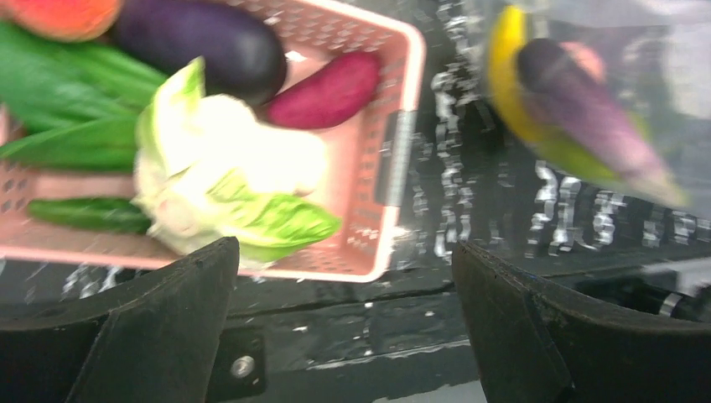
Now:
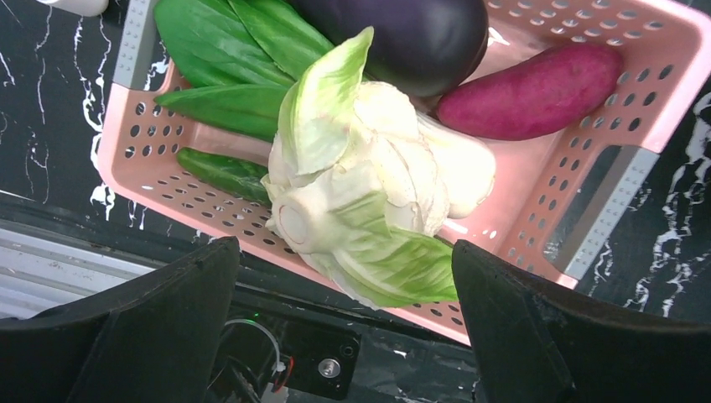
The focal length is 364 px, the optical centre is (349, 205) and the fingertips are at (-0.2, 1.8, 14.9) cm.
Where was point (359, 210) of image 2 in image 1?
[226, 185]
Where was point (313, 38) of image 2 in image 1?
[147, 74]
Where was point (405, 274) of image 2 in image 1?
[275, 225]
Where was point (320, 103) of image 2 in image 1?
[174, 116]
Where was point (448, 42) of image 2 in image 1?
[259, 63]
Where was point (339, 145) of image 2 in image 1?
[197, 146]
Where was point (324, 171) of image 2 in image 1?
[189, 168]
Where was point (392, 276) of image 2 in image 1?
[267, 230]
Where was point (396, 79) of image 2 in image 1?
[228, 93]
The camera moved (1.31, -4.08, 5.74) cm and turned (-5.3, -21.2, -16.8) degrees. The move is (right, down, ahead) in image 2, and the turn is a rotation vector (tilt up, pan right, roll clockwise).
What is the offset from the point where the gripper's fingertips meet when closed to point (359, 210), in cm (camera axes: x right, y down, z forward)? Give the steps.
In image 1: (226, 185)
Lens distortion: small
Corrected for the turn = (226, 185) rotated by (5.3, 21.2, 16.8) degrees = (378, 139)
Shift in y = 139 - 210 = -71 px
Pixels from centre = 139 - 205 = -66 px
Depth = (focal length * move down - pixels from centre * move ahead) / shift = (364 * (-4.08) - (-66) * 5.74) / (-71) = (-1485.12 - (-378.84)) / (-71) = -1106.28 / (-71) = 15.6 cm
Right of the camera = (x - centre x) * depth / focal length = (359 - 349) * 15.6 / 364 = 0.4 cm
Down from the camera = (y - centre y) * depth / focal length = (210 - 205) * 15.6 / 364 = 0.2 cm
From the fingertips = (right, down, depth) - fingertips = (0.4, 0.2, 15.6) - (-0.2, 1.8, 14.9) = (0.6, -1.6, 0.7) cm
If I closed now, would that point be between the fingertips? no
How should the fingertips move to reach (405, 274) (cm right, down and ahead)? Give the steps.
In image 1: (275, 225)
Lens distortion: small
Corrected for the turn = (275, 225) rotated by (5.3, 21.2, 16.8) degrees = (412, 189)
Shift in y = 189 - 274 = -85 px
Pixels from centre = 189 - 205 = -16 px
Depth = (focal length * move down - pixels from centre * move ahead) / shift = (364 * (-4.08) - (-16) * 5.74) / (-85) = (-1485.12 - (-91.84)) / (-85) = -1393.28 / (-85) = 16.4 cm
Right of the camera = (x - centre x) * depth / focal length = (405 - 349) * 16.4 / 364 = 2.5 cm
Down from the camera = (y - centre y) * depth / focal length = (274 - 205) * 16.4 / 364 = 3.1 cm
From the fingertips = (right, down, depth) - fingertips = (2.5, 3.1, 16.4) - (-0.2, 1.8, 14.9) = (2.7, 1.3, 1.5) cm
If I closed now, would that point be between the fingertips? no
